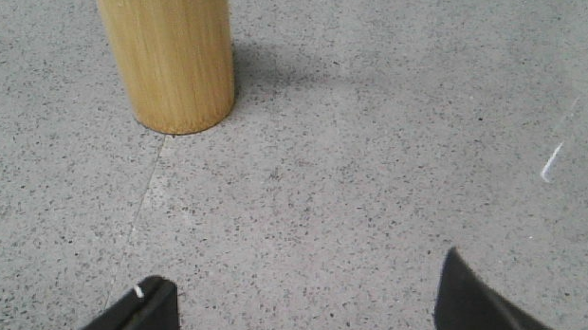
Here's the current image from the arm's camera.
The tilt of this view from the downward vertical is 40°.
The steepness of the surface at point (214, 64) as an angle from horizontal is 89°.
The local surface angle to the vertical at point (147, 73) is 0°.
